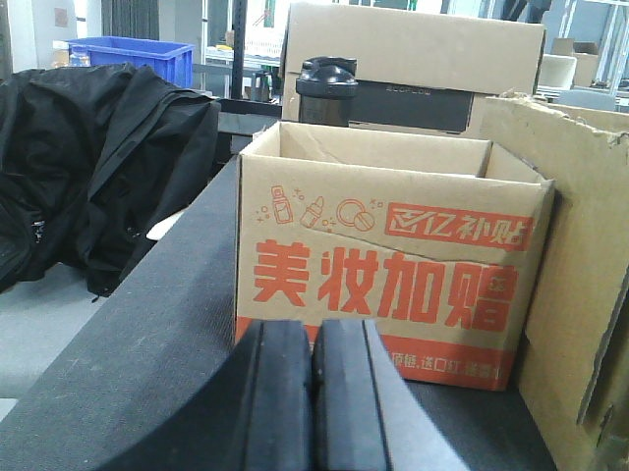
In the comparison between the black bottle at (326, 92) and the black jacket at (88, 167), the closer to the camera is the black bottle.
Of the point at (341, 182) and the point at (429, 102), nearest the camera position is the point at (341, 182).
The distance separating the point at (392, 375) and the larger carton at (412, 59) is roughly 35.1 inches.
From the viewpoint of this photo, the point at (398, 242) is 12.3 inches away.
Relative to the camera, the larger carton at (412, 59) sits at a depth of 35.3 inches.
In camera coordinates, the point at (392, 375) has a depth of 3.2 inches.
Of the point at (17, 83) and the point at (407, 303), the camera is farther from the point at (17, 83).
